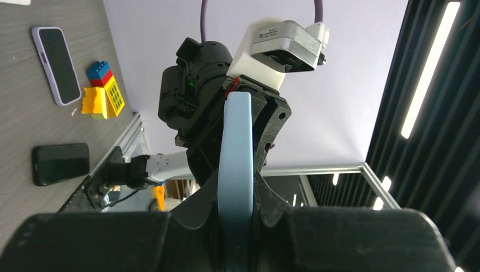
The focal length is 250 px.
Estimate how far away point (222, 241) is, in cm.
8.3
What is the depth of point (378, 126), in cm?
292.3
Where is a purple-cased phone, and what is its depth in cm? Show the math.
Location: (56, 65)
Endpoints: (45, 27), (70, 103)
Size in pixels = √((70 - 45)² + (103 - 27)²) = 80 px
Actual size ≈ 15.3 cm
Depth = focal length × actual size / size in pixels = 250 × 15.3 / 80 = 47.8 cm
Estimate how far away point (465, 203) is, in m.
1.844
